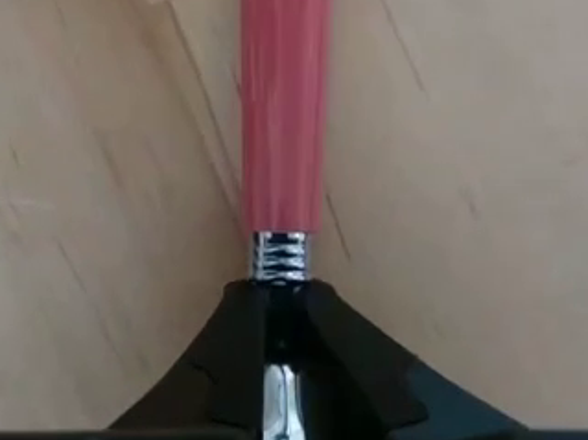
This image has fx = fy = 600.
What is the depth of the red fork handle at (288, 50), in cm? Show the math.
True size ≈ 1.5 cm
Edge pixels: (242, 50), (327, 50)
Size in pixels = 327 − 242 = 85 px
Distance = focal length × true size ÷ size in pixels = 600 × 1.5 ÷ 85 = 10.6 cm
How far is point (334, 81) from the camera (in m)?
0.11
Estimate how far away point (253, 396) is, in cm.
6.5
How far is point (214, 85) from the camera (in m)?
0.11
